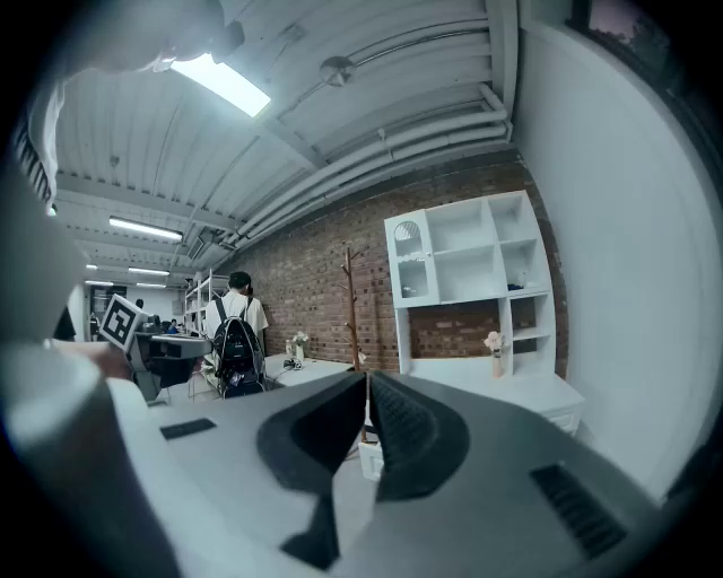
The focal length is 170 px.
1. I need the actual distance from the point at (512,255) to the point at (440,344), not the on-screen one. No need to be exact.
87 centimetres
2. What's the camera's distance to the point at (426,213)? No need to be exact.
109 centimetres
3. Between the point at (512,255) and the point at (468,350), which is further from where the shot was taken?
the point at (468,350)
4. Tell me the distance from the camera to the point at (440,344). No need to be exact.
128 centimetres
